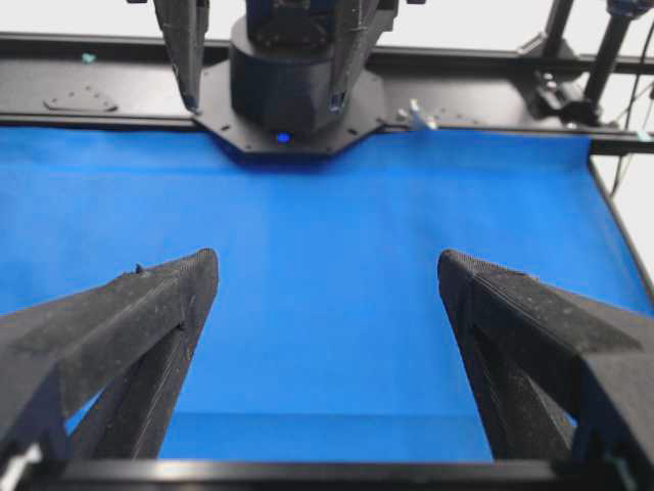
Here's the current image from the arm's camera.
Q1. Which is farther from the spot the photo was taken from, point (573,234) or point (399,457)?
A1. point (573,234)

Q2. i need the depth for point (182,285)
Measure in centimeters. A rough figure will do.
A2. 14

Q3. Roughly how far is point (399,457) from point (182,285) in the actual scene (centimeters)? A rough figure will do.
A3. 33

